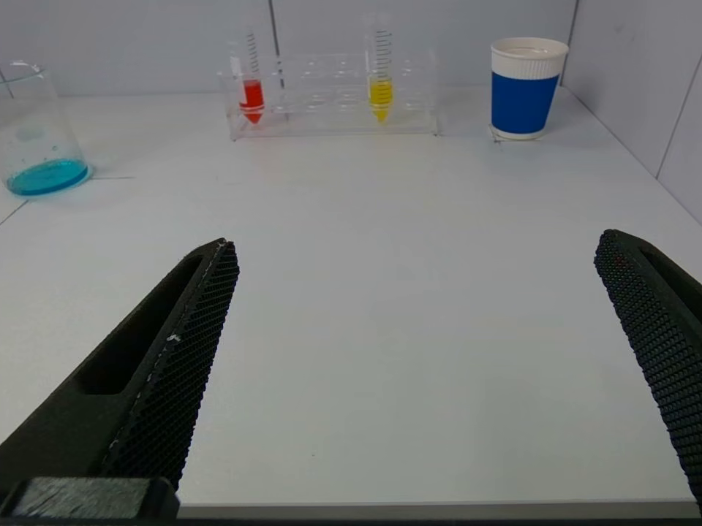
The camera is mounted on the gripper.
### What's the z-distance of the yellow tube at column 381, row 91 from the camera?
52.2 centimeters

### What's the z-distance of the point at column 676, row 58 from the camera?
38.9 centimeters

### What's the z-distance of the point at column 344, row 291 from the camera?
32.4 centimeters

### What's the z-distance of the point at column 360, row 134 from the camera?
53.6 centimeters

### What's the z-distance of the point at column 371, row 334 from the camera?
28.9 centimeters

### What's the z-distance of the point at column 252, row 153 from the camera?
51.3 centimeters

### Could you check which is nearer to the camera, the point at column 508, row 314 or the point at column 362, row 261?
the point at column 508, row 314

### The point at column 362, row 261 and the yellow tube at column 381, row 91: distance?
25.6 centimeters

